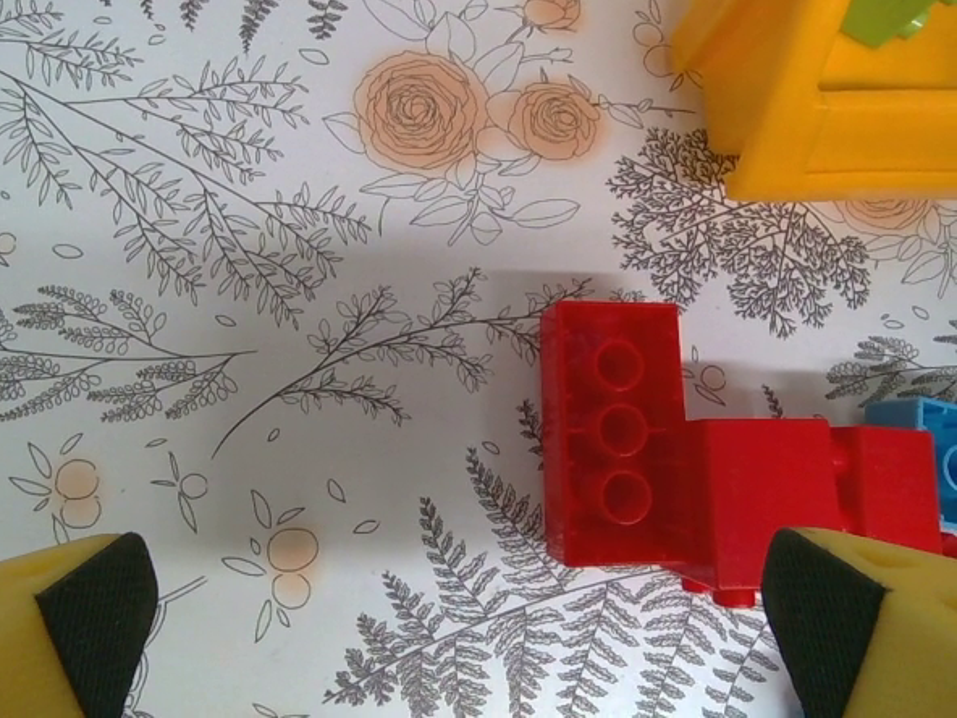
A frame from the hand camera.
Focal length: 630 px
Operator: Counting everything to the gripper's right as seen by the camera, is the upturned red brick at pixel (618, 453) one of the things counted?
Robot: Yes.
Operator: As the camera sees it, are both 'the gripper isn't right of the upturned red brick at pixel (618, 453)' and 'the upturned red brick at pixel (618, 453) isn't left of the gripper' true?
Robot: Yes.
